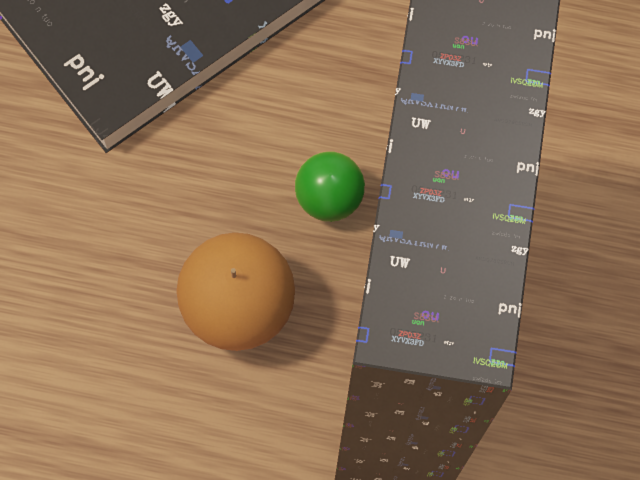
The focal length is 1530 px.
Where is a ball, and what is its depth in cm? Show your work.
Position in the image: (329, 186)
Opposite edges: (305, 211), (353, 162)
Span in the image = sqrt((353 - 305)^2 + (211 - 162)^2) = 69 px
Physical span ≈ 3.9 cm
Distance from the camera = focal length * physical span / span in the image = 1530 * 3.9 / 69 = 86.5 cm
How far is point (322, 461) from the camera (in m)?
0.841
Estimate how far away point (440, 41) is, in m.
0.570
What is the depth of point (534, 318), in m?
0.868
